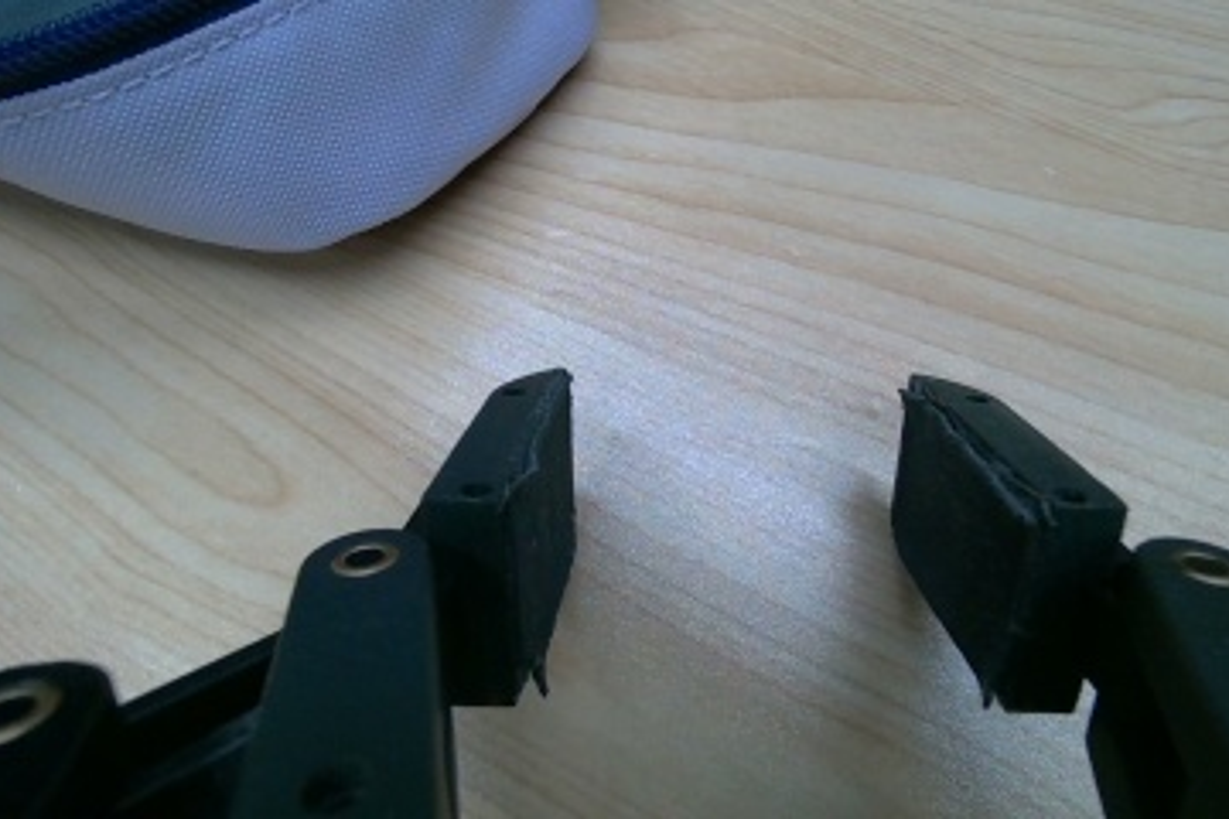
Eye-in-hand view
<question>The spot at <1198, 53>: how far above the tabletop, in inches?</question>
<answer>0.0</answer>
